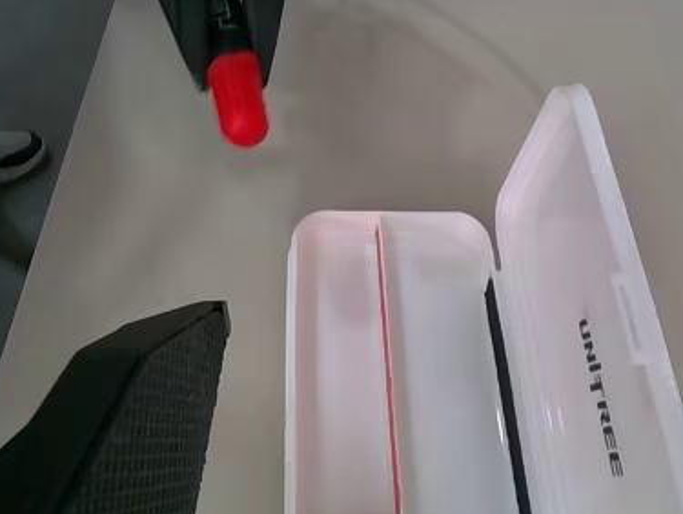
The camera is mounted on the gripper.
The camera sees the spot at pixel (181, 336) at a depth of 0.085 m.
The vector from the spot at pixel (181, 336) to the tray near (443, 427) has a length of 0.227 m.
The vector from the spot at pixel (450, 296) to the spot at pixel (132, 248) has a length of 0.144 m.
From the camera's viewpoint, the closer of the spot at pixel (563, 230) and the tray near (443, 427) is the spot at pixel (563, 230).
The distance of the spot at pixel (456, 363) from the spot at pixel (244, 22) is about 0.162 m.
In this image, the depth of the spot at pixel (450, 296) is roughly 0.324 m.
The spot at pixel (456, 363) is at a depth of 0.309 m.
The spot at pixel (144, 456) and the spot at pixel (563, 230) sit about 0.201 m from each other.
